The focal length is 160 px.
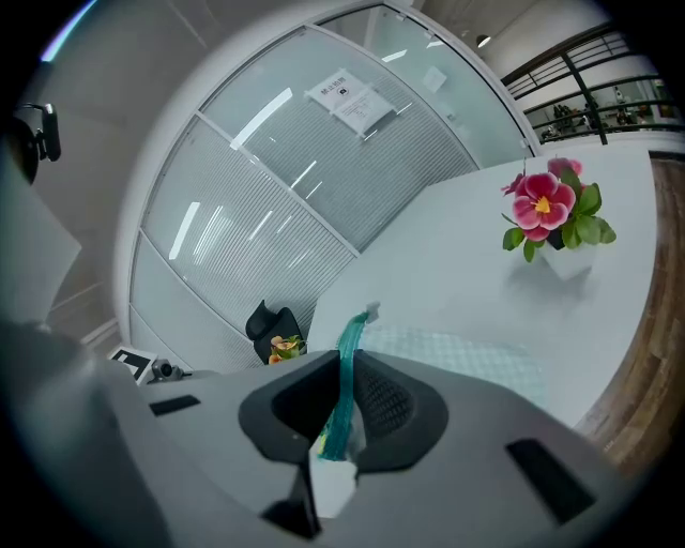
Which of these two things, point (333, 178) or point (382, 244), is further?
point (333, 178)

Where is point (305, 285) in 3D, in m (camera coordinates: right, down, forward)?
(-0.264, 0.098, 1.013)

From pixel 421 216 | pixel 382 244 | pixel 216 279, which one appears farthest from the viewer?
pixel 216 279

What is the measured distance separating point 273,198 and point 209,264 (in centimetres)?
67.4

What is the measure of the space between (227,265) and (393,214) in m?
1.145

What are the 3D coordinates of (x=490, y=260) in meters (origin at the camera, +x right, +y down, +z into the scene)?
(0.257, -0.017, 0.232)

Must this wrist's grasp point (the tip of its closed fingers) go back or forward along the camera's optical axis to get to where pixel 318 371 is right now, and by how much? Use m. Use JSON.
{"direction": "back", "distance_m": 0.028}

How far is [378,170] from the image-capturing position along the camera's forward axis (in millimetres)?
865

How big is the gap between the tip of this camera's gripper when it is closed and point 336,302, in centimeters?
61.0

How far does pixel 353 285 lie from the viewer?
692mm

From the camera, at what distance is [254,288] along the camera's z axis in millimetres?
1005

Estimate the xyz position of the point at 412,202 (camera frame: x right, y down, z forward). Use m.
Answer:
(0.385, -0.394, 0.867)

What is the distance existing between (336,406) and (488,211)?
47.9 centimetres

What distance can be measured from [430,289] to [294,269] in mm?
836

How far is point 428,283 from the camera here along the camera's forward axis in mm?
335

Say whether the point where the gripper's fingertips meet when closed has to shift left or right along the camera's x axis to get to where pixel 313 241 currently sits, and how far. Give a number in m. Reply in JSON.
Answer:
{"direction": "left", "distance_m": 0.195}

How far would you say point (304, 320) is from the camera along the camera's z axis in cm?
107.6

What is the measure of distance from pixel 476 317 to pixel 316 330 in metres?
0.596

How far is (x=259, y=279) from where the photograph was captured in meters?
0.991

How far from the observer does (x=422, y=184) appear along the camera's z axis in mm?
897

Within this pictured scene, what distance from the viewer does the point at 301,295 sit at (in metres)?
1.030

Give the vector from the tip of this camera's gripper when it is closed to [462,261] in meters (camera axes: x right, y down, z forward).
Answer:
(0.245, -0.070, 0.183)

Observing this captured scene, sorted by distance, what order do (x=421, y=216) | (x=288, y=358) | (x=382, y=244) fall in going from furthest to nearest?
1. (x=382, y=244)
2. (x=421, y=216)
3. (x=288, y=358)

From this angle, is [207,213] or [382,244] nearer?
[382,244]

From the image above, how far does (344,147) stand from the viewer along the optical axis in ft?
2.675

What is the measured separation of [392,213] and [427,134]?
612mm

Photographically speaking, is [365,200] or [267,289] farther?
[267,289]
